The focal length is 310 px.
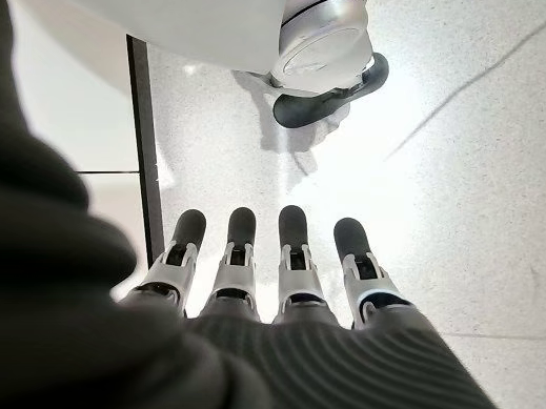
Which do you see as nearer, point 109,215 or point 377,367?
point 377,367

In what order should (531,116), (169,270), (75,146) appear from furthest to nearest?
(531,116) → (75,146) → (169,270)

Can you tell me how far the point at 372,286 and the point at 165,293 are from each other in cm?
6.3

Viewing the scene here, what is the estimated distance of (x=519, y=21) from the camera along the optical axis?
0.497m

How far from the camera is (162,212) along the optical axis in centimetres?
59.7

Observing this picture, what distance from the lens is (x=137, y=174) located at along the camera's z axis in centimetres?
51.2

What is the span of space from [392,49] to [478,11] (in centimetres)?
12.3

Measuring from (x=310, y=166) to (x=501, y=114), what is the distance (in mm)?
285

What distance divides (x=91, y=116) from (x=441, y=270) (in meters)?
0.586

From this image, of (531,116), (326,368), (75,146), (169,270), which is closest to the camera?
(326,368)

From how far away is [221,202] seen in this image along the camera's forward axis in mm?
597

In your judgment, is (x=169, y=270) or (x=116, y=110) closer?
(x=169, y=270)

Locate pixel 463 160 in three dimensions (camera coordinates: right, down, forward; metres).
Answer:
(0.292, -0.067, 0.524)

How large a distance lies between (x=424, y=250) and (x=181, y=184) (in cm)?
44.5

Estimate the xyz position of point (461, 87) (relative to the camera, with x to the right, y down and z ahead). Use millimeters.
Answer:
(282, -175, 517)

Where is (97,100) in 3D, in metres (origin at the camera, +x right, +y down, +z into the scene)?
(-0.248, -0.147, 0.432)

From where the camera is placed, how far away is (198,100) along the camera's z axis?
589 mm

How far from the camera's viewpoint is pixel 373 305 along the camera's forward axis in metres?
0.090

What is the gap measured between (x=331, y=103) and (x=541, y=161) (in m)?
0.318

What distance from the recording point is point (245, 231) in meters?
0.145

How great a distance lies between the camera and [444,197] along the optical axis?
1.747 feet

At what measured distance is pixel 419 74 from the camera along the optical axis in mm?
524

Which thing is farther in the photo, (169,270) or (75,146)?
(75,146)
